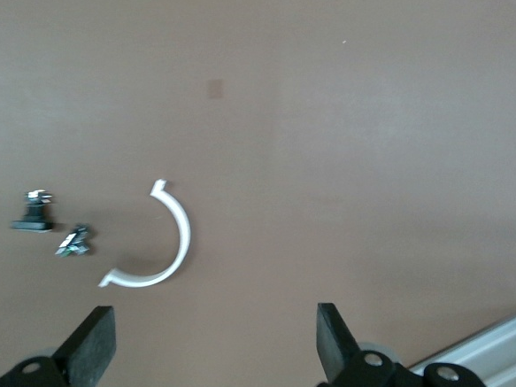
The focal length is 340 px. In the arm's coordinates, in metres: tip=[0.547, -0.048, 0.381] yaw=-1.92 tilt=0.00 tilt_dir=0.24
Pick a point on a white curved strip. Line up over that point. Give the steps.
White curved strip: pixel (117, 276)
Spot straight below the gripper: (233, 200)
Error right in the image ≈ -0.189 m
Error up in the image ≈ -0.120 m
Image right, in the arm's axes = (cos(yaw), sin(yaw)) = (cos(-1.92), sin(-1.92)) = (-0.342, -0.940)
Image up, in the arm's axes = (-sin(yaw), cos(yaw)) = (0.940, -0.342)
Move = error right × image right + error up × image up = -0.189 × (-0.342, -0.940) + (-0.120) × (0.940, -0.342) = (-0.048, 0.219) m
Target = tip + move = (0.547, -0.048) + (-0.048, 0.219) = (0.499, 0.171) m
Distance to move = √((-0.048)² + 0.219²) = 0.224 m
Lined up already (within 0.02 m)? 0.224 ≥ 0.02, so no
